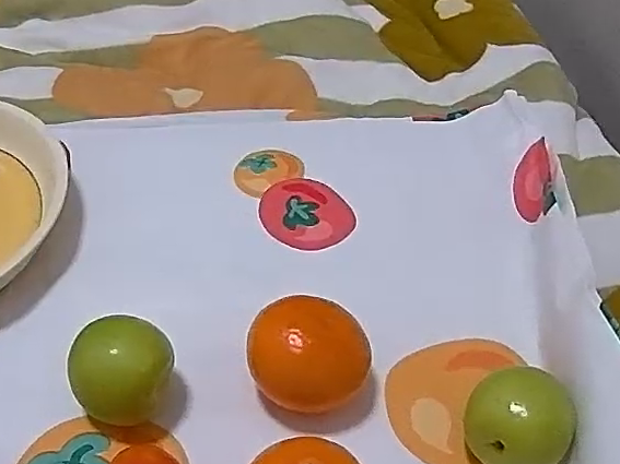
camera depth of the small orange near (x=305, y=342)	38 cm
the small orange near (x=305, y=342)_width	6 cm
